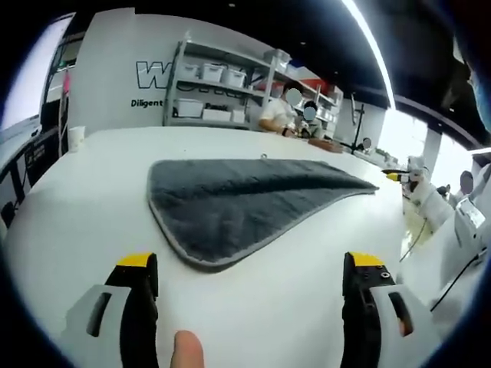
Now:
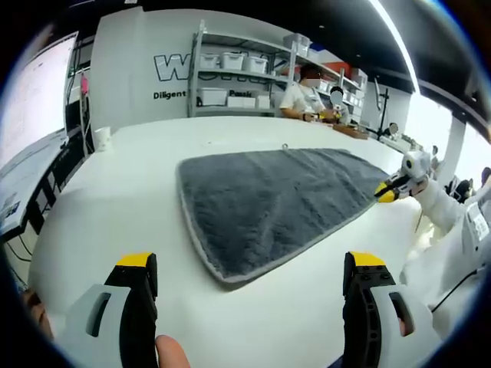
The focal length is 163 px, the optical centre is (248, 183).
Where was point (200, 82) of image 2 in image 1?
[178, 92]
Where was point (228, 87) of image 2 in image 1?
[204, 99]
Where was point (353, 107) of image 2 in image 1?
[327, 123]
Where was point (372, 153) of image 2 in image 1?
[348, 165]
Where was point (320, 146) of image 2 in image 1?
[298, 157]
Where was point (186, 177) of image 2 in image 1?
[160, 181]
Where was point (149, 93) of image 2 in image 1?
[127, 100]
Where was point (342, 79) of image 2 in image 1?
[318, 95]
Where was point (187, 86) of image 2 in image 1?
[165, 95]
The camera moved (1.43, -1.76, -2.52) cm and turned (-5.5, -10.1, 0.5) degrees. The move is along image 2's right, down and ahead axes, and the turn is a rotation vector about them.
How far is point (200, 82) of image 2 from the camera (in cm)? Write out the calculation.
Same point in image 1: (178, 92)
Lens distortion: too large to triangulate
Estimated depth ≈ 219.8 cm
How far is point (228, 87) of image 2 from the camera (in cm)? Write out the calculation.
Same point in image 1: (204, 99)
Lens distortion: too large to triangulate
Estimated depth ≈ 245.0 cm
